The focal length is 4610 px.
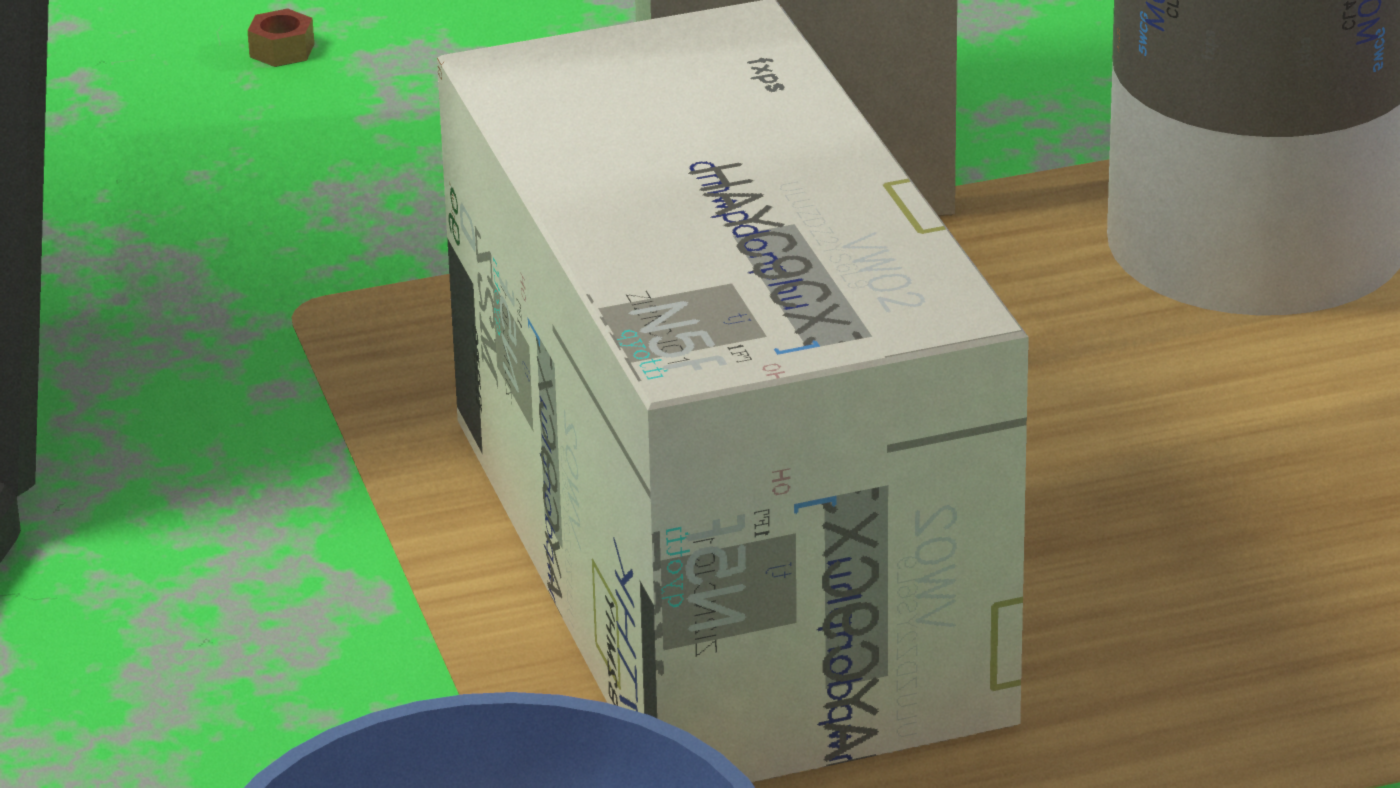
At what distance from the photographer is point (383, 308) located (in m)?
0.912

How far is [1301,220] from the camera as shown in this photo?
89.2cm

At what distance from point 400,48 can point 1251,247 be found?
0.209 metres

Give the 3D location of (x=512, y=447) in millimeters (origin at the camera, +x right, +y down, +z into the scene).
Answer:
(-34, 10, 833)

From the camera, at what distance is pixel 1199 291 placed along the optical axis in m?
0.904

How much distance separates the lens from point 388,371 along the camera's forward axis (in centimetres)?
89.2

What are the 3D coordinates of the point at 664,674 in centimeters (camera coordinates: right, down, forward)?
(-0.6, 4.6, 76.0)

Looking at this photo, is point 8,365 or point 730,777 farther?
point 8,365

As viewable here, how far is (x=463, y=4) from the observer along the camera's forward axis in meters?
1.022

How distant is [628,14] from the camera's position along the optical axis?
101.6 cm

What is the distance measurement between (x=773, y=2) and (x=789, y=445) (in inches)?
5.13

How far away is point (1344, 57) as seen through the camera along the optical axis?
0.875 m

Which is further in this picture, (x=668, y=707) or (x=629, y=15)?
(x=629, y=15)

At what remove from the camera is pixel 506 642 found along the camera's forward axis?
81.5 centimetres

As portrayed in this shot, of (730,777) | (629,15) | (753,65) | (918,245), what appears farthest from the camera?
(629,15)

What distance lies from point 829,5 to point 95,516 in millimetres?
179

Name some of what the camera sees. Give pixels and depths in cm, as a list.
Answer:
- nut [280, 37]: 99.6 cm

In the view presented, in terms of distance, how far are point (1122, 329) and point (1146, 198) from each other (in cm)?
2.6
